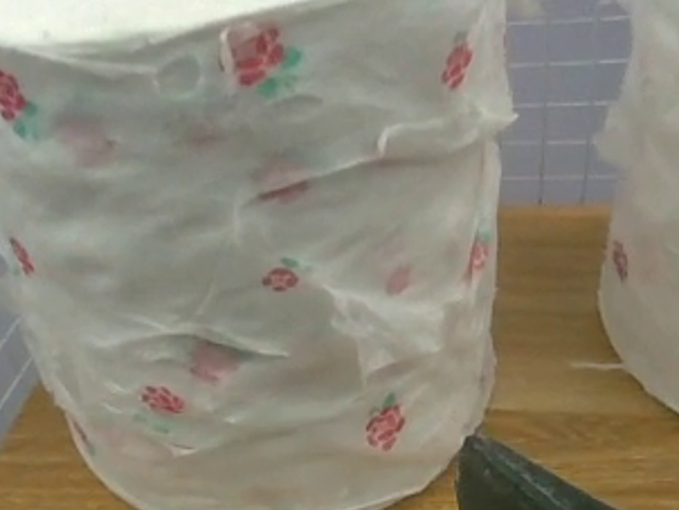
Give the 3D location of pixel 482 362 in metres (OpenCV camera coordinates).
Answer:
(0.031, 0.024, 0.201)

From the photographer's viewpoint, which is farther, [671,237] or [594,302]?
[594,302]

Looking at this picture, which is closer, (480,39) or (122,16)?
(122,16)

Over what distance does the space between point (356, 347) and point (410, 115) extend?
43 millimetres

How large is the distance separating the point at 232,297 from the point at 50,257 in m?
0.035

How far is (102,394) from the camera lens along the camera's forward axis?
0.566 ft

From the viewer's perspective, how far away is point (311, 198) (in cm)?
14.4

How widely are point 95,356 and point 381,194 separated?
0.063 m

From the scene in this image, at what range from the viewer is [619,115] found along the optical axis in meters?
0.204

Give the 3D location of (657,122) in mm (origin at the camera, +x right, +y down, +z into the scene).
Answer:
(63, -26, 188)

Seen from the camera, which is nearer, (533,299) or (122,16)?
(122,16)

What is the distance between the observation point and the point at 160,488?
0.605ft

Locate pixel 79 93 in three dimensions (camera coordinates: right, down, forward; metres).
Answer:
(-0.039, -0.024, 0.132)

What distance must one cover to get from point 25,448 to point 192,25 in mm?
137

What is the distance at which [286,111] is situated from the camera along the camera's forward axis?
0.135 meters

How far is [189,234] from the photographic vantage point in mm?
144

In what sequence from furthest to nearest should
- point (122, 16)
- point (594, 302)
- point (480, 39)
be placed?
point (594, 302) > point (480, 39) > point (122, 16)

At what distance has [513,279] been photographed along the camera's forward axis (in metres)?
0.258

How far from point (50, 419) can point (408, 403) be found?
0.104 metres

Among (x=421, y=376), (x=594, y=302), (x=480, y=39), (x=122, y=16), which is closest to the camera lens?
(x=122, y=16)

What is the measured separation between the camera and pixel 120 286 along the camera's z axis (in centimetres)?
15.3

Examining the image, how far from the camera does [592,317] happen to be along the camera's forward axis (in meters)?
0.241

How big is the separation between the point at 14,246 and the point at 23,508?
2.90 inches
